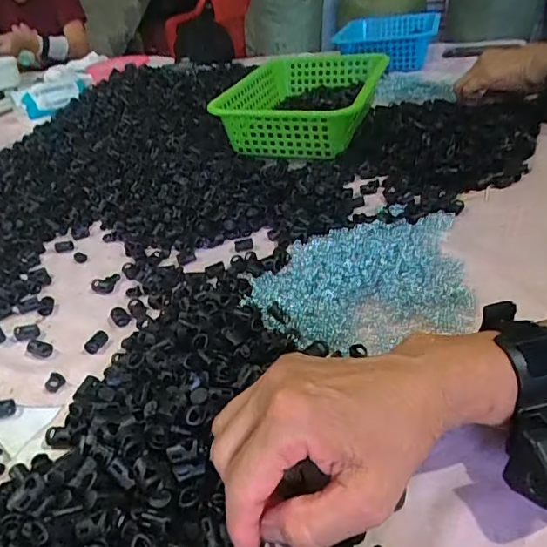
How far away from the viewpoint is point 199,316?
39.4 centimetres

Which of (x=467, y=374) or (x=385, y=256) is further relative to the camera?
(x=385, y=256)

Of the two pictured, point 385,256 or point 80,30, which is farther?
point 80,30

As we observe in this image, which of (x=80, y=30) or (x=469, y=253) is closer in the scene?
(x=469, y=253)

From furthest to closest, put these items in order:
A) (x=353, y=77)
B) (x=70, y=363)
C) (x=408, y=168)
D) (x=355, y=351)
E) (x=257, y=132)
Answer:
(x=353, y=77), (x=257, y=132), (x=408, y=168), (x=70, y=363), (x=355, y=351)

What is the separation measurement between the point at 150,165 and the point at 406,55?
24.23 inches

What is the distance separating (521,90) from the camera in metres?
0.680

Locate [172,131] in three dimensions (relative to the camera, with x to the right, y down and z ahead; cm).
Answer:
(-14.1, -19.8, 69.0)

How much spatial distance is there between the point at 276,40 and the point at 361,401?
2.099m

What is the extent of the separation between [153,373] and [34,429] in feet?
0.322

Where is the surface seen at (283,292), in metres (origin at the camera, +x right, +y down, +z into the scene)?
(0.009, 0.016, 0.428)

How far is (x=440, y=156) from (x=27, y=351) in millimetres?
484

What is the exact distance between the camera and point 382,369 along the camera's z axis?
10.17 inches

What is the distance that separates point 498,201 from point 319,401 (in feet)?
1.320

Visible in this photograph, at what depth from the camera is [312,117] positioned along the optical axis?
621mm

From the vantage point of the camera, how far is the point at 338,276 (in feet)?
1.414

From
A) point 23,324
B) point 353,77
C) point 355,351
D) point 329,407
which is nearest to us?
point 329,407

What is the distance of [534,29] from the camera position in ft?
5.912

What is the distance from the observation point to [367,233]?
486 mm

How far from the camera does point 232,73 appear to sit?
3.580 ft

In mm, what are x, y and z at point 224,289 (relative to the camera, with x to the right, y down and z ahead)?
(-45, 15, 452)

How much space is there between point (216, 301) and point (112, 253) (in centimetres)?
18.7

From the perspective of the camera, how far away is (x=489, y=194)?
54.9cm
